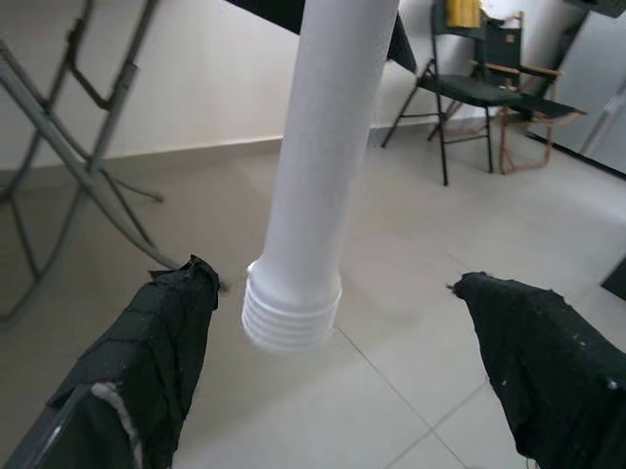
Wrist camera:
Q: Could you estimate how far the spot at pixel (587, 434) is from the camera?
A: 62 mm.
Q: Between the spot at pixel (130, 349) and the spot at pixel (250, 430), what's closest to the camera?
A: The spot at pixel (130, 349).
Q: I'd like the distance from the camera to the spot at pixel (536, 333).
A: 73 mm.
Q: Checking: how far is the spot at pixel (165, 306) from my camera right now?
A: 75 mm.
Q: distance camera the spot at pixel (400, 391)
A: 894 mm.
